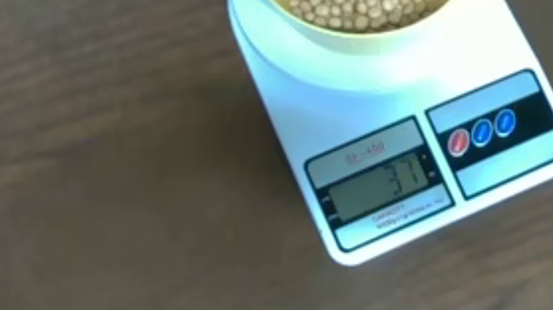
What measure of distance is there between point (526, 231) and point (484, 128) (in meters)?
0.063

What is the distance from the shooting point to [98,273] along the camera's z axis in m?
0.377

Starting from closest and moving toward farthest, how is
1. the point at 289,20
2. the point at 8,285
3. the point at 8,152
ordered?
1. the point at 289,20
2. the point at 8,285
3. the point at 8,152

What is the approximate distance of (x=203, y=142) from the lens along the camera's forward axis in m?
0.392

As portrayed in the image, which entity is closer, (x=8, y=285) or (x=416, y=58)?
(x=416, y=58)

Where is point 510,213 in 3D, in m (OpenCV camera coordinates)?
(0.132, 0.033, 0.348)

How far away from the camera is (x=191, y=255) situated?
1.217 feet

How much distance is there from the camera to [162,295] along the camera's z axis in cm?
36.6

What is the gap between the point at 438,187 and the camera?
1.126 feet

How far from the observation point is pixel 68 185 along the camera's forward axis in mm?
397

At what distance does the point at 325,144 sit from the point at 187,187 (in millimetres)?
85

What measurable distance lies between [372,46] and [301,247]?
0.390 ft

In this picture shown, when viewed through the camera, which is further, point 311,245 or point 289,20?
point 311,245

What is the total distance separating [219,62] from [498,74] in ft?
0.543

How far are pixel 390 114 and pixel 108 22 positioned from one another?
0.187 meters

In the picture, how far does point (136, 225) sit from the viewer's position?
0.382 meters

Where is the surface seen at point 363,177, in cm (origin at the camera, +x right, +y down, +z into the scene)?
(4.8, 1.2, 35.0)

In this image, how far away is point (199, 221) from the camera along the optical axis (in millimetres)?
377

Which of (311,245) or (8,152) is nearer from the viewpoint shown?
(311,245)

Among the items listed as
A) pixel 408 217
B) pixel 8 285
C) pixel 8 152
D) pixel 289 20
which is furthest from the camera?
pixel 8 152

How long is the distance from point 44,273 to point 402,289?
0.198m

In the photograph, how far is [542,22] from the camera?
383 millimetres

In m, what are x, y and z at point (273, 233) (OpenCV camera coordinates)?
(0.000, 0.044, 0.367)
